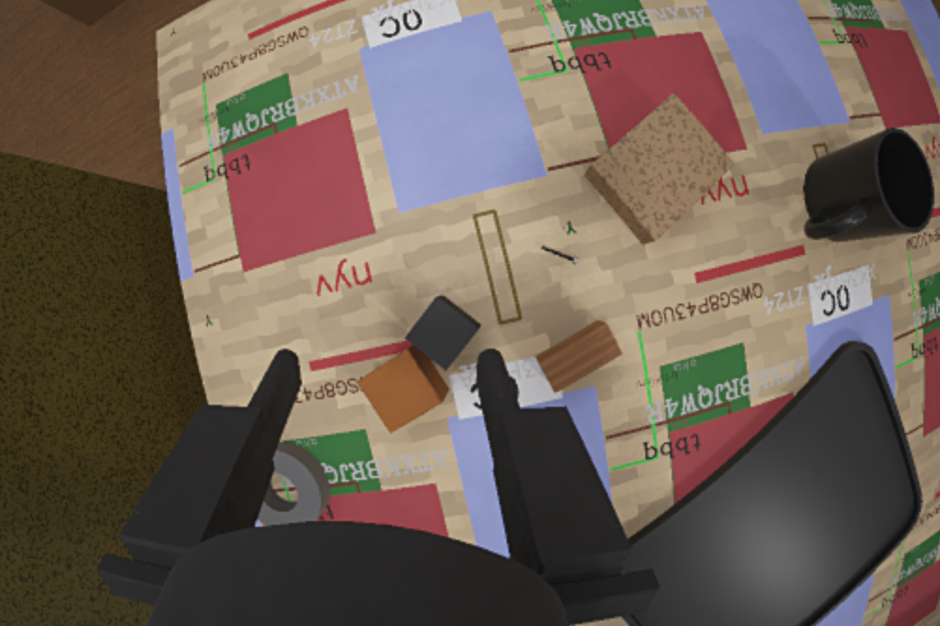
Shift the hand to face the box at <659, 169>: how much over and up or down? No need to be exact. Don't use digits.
Sixteen centimetres right, seven centimetres up.
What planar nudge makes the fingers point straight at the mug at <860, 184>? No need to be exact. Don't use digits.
Twenty-eight centimetres right, nine centimetres up.
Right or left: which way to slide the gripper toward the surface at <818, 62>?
Right.
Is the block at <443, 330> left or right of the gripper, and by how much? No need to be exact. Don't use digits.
Three centimetres right.
